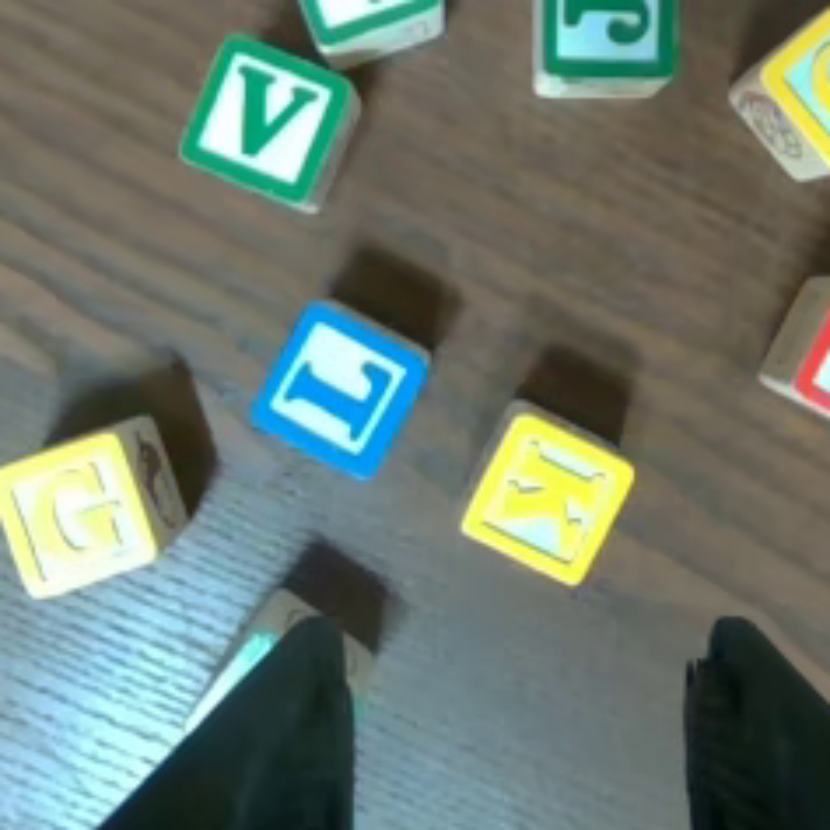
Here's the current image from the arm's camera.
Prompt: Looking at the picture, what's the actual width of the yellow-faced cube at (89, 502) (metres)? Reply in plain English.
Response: Measured across, the yellow-faced cube at (89, 502) comes to 0.036 metres.

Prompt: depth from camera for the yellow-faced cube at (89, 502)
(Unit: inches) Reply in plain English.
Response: From the viewpoint of this photo, the yellow-faced cube at (89, 502) is 9.8 inches away.

